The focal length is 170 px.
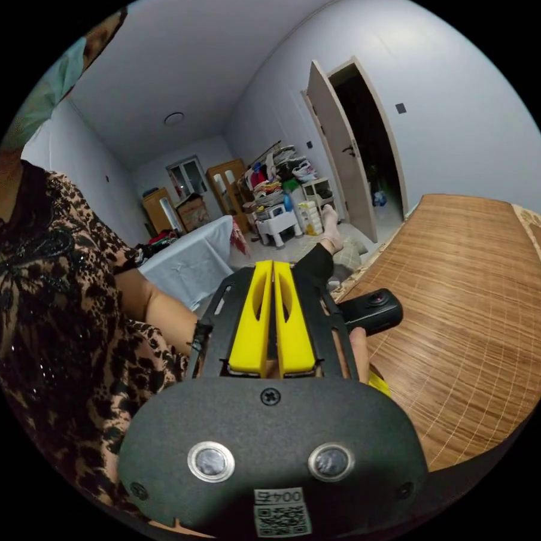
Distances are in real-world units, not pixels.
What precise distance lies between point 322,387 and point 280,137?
3.81 m

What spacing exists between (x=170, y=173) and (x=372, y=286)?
17.482ft

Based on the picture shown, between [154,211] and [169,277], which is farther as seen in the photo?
[154,211]

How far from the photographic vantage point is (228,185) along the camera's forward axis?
422.1 centimetres

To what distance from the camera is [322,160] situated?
7.784 ft

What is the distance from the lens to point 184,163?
3.87 metres

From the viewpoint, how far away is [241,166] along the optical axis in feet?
13.85

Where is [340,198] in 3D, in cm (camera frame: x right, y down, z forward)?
(118.4, -121.7, 254.9)

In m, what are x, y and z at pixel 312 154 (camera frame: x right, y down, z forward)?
(0.717, -2.023, 2.447)

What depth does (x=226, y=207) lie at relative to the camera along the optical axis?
14.658 ft

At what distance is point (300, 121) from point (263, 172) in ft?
4.00

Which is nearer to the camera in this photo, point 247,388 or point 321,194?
point 247,388

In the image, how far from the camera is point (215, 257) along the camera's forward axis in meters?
1.20

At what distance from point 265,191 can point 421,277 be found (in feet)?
8.61

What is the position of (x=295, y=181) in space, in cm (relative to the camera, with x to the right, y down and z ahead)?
(42.5, -150.7, 256.6)

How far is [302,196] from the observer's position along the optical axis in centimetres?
264.8

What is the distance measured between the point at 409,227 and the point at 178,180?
5191 mm

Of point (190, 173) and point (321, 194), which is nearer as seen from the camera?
point (321, 194)

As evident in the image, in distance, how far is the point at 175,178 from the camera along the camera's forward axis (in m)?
3.85

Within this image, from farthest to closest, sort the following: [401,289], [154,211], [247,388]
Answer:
[154,211]
[401,289]
[247,388]

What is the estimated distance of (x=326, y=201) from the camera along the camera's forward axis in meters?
2.56

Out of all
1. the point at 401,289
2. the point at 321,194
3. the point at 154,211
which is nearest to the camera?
the point at 401,289

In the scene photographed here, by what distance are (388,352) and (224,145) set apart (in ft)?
19.43
